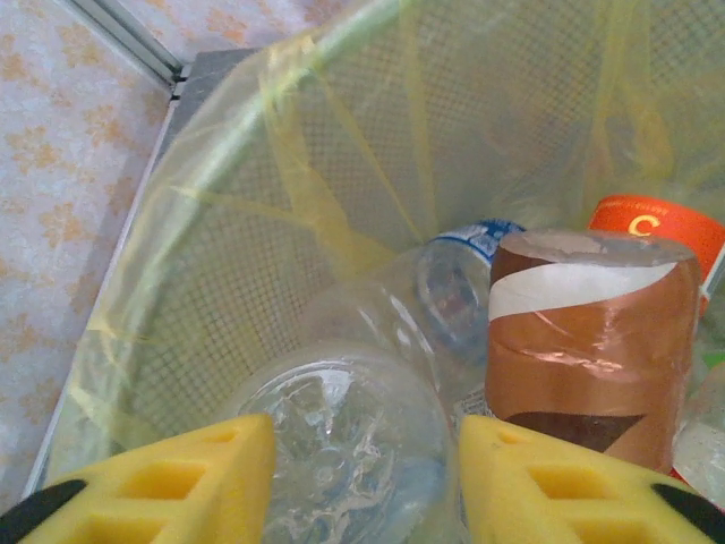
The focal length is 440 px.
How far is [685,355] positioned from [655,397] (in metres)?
0.014

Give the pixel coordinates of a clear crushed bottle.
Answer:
(340,452)

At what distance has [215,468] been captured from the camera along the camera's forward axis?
67 mm

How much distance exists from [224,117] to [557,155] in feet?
0.448

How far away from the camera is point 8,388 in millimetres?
522

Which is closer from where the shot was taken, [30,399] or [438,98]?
[438,98]

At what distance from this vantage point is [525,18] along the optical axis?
0.127 metres

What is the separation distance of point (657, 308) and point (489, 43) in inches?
3.51

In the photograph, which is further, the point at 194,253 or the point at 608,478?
the point at 194,253

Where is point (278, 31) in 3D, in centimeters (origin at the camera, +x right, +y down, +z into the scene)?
(-10.5, -28.1, 52.1)

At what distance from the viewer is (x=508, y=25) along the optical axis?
0.423 feet

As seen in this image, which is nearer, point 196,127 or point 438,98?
point 196,127

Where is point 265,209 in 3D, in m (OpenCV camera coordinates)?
(-0.032, -0.019, 0.139)

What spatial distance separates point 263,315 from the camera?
0.509 ft

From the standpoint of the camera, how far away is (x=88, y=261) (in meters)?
0.587

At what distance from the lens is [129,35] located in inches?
22.27

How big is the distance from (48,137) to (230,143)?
1.762ft

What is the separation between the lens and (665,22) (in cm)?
12.5
